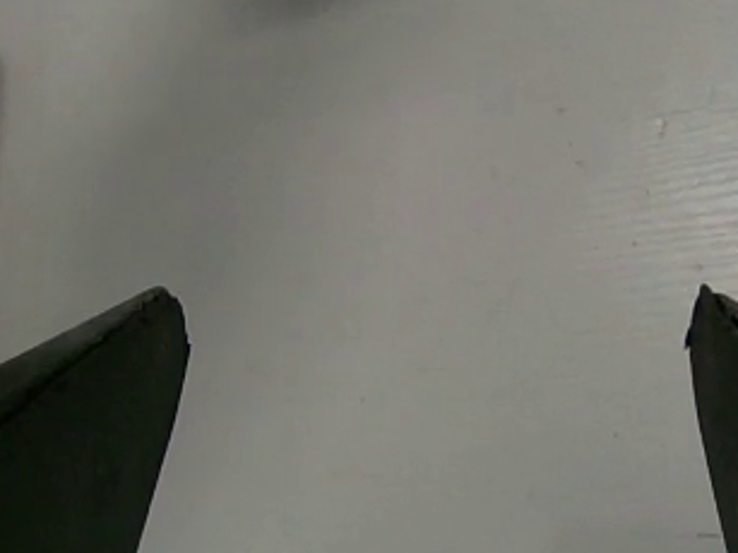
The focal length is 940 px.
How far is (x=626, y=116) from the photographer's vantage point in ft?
1.016

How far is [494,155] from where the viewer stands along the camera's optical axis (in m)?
0.341

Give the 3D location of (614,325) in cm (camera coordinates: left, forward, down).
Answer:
(-8.0, 30.3, 1.6)

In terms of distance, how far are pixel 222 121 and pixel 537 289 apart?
187 mm

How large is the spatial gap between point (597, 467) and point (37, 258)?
335mm

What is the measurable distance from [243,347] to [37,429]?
306mm

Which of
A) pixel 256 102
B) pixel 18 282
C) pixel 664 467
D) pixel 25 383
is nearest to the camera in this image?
pixel 25 383

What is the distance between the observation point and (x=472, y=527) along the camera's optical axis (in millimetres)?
328

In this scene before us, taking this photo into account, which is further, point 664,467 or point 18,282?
point 18,282

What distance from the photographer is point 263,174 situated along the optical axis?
1.368ft

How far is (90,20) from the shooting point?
1.702ft

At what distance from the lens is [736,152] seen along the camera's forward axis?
284 mm

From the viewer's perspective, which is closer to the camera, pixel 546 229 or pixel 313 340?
pixel 546 229

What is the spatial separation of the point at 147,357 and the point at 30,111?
1.465 ft

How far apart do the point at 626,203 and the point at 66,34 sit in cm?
35.5

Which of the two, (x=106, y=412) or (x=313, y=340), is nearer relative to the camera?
(x=106, y=412)

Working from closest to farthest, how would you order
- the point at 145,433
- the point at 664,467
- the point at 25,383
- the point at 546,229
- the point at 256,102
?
the point at 25,383, the point at 145,433, the point at 664,467, the point at 546,229, the point at 256,102

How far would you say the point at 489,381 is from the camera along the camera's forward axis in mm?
331

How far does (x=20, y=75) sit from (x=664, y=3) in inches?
15.35

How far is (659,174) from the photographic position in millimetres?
299

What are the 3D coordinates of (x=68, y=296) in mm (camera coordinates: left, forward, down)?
(149, 494, 9)

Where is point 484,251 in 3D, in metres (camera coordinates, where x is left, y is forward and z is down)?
(-0.042, 0.339, -0.009)

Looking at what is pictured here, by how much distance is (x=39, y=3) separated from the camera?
0.554 m
